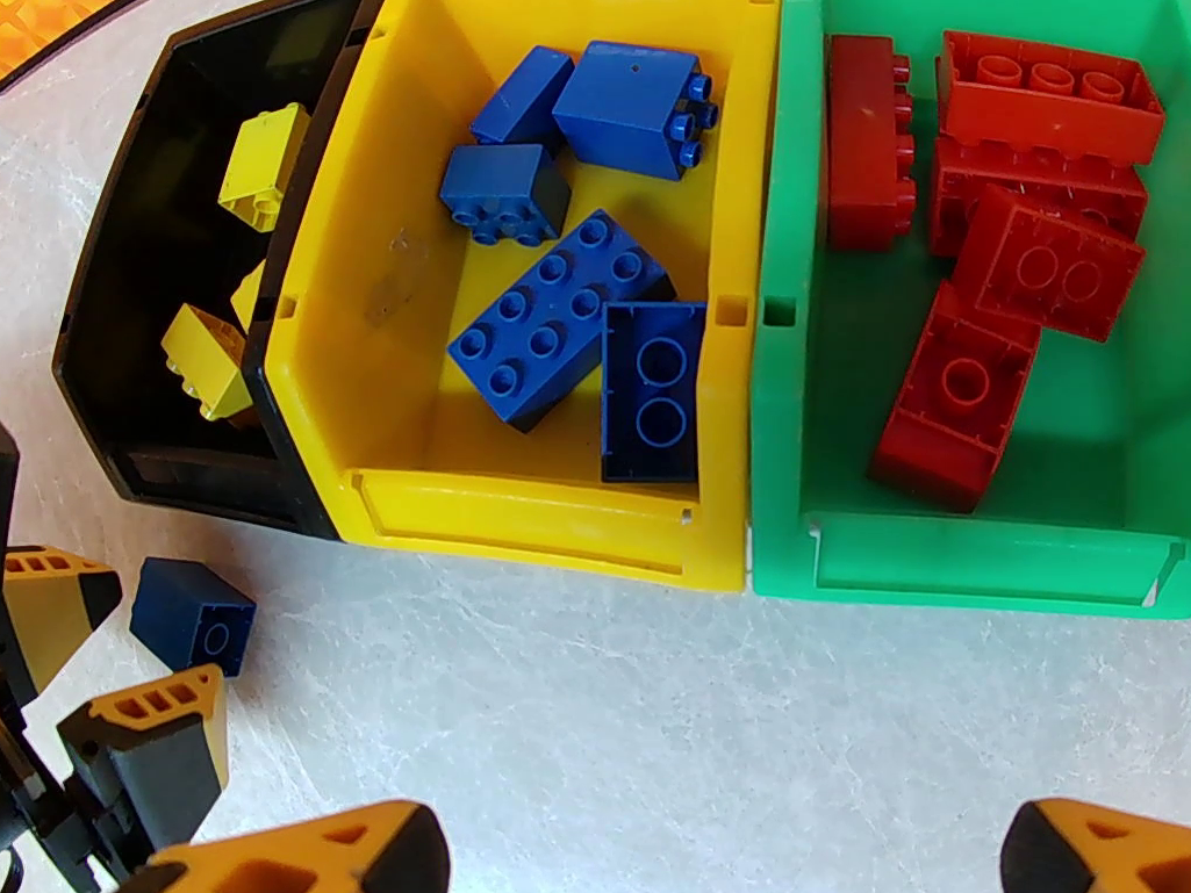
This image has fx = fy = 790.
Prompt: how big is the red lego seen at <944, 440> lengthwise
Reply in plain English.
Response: Measured end to end, the red lego seen at <944, 440> is approximately 0.053 metres.

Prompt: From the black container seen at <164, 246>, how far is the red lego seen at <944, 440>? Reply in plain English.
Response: distance from the black container seen at <164, 246> to the red lego seen at <944, 440> is roughly 0.283 metres

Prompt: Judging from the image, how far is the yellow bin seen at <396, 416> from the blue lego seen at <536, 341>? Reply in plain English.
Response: The yellow bin seen at <396, 416> and the blue lego seen at <536, 341> sit about 0.049 metres from each other.

